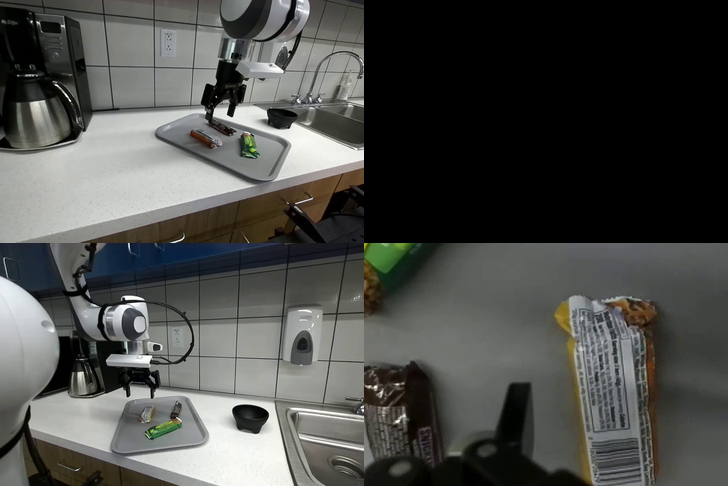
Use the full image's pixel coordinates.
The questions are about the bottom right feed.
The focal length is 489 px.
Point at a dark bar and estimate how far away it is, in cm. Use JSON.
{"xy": [401, 410], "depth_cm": 24.6}
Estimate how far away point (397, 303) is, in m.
0.250
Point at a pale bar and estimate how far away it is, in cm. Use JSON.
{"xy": [615, 396], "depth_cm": 24.4}
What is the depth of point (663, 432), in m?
0.290
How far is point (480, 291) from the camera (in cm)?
24.9
